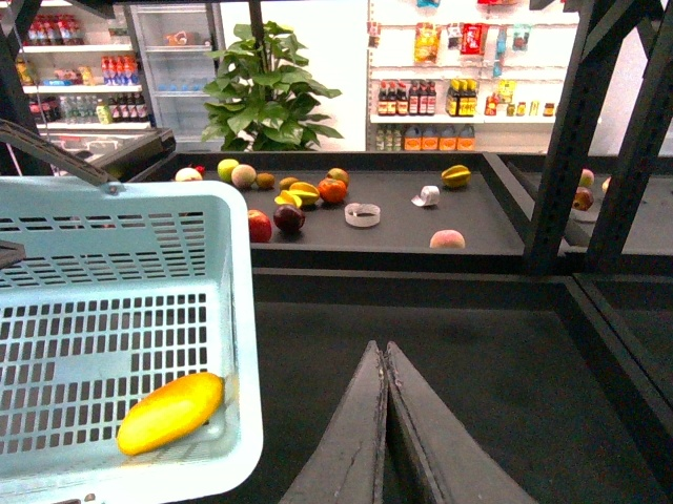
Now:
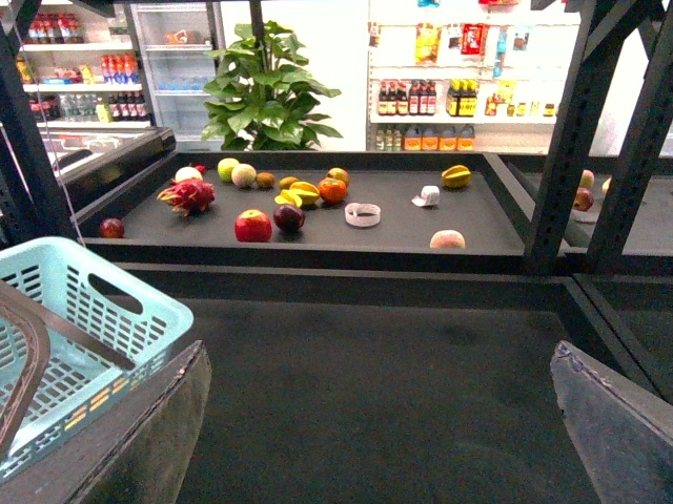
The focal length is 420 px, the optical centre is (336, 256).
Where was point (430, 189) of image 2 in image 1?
[430, 189]
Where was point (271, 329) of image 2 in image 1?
[272, 329]
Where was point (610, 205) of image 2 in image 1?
[610, 204]
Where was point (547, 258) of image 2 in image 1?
[547, 258]
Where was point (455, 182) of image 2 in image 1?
[455, 182]
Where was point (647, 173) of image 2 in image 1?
[646, 172]
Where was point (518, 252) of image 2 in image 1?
[518, 252]
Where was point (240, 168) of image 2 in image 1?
[240, 169]
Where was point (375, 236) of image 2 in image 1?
[376, 236]
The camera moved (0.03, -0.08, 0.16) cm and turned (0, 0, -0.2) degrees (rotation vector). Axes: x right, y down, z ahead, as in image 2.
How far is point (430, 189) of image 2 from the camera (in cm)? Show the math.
Same point in image 1: (430, 189)
Lens distortion: small
Without the rotation = (430, 189) rotated by (0, 0, 0.2) degrees = (430, 189)
Disparity in x = 430 - 430 = 0 px, too small to triangulate
Depth ≈ 127.1 cm
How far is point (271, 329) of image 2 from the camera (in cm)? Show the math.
Same point in image 1: (272, 329)
Lens distortion: small
Without the rotation = (272, 329) rotated by (0, 0, 0.2) degrees = (272, 329)
Disparity in x = 272 - 271 = 1 px, too small to triangulate
Depth ≈ 78.5 cm
